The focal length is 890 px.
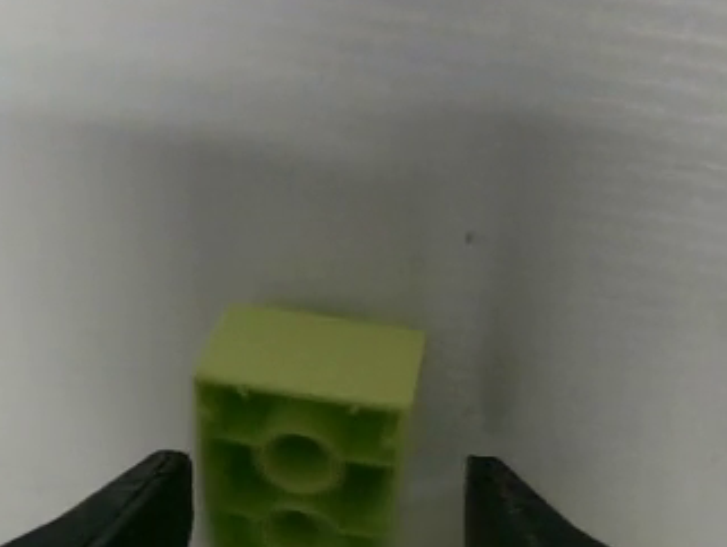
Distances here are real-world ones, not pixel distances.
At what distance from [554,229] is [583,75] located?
2.2 centimetres

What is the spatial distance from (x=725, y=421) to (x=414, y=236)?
0.06 m

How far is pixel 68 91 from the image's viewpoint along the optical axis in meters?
0.13

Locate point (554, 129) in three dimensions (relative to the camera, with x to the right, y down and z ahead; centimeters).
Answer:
(2.5, -1.9, 12.1)

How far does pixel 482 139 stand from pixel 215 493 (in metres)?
0.07

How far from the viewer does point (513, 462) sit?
0.497 ft

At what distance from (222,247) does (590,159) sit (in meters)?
0.06

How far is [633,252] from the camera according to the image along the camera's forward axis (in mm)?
128

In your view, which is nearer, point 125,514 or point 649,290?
point 125,514

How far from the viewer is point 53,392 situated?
0.16 metres

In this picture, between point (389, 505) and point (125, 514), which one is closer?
point (125, 514)

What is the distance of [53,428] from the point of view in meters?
0.17

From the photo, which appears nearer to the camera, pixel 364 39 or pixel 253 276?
pixel 364 39

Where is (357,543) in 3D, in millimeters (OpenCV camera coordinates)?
(-1, 43, 137)

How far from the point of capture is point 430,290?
0.14m

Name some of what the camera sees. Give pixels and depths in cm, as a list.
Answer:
- upside-down green brick (308, 459): 13.2 cm

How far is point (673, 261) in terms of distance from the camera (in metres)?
0.13

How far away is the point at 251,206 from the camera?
5.31 inches
